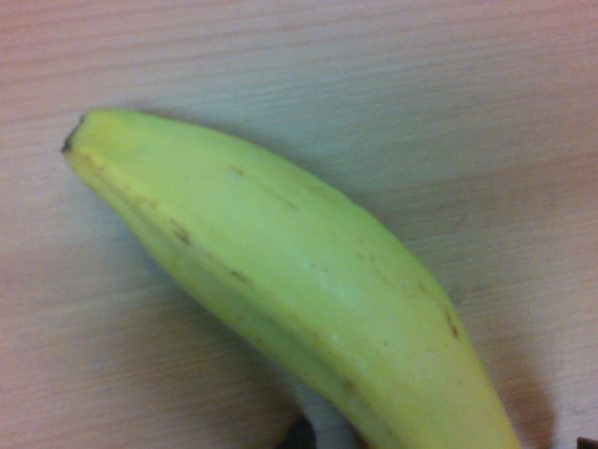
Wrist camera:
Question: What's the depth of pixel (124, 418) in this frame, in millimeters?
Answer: 133mm

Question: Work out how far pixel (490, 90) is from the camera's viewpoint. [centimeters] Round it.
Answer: 13cm

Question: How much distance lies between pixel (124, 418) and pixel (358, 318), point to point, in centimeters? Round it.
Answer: 7cm

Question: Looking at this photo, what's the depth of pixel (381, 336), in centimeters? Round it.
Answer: 9cm

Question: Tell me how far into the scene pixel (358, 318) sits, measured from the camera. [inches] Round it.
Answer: 4in

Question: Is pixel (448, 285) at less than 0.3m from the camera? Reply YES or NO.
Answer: YES

